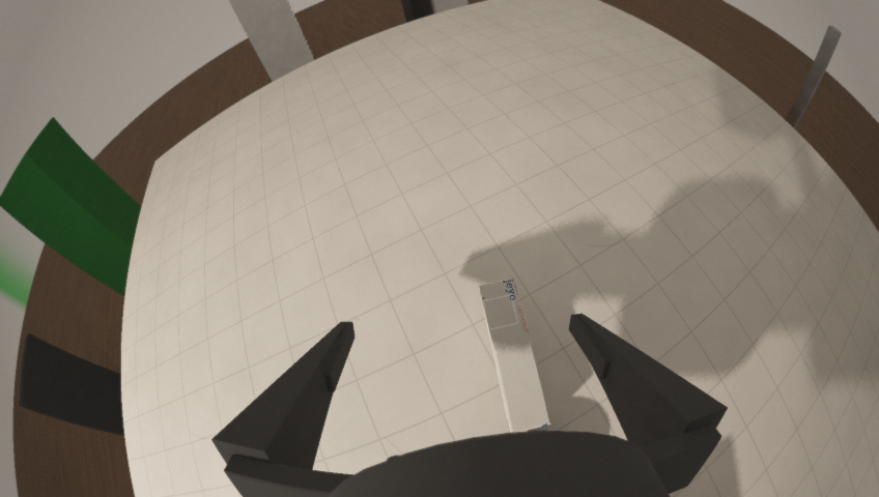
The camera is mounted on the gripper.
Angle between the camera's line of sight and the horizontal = 58°
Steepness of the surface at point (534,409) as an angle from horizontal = 0°
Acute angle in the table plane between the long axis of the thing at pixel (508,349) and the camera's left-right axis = 81°
